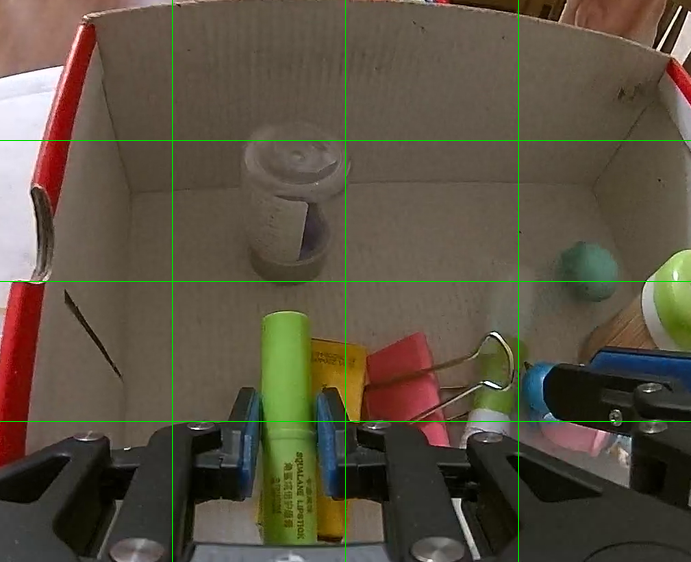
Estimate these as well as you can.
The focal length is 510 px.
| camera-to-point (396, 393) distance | 19.7cm |
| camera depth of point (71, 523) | 6.6cm |
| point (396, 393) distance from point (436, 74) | 13.5cm |
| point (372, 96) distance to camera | 21.5cm |
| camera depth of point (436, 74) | 21.0cm |
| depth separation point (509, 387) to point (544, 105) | 3.3cm |
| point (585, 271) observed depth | 24.2cm |
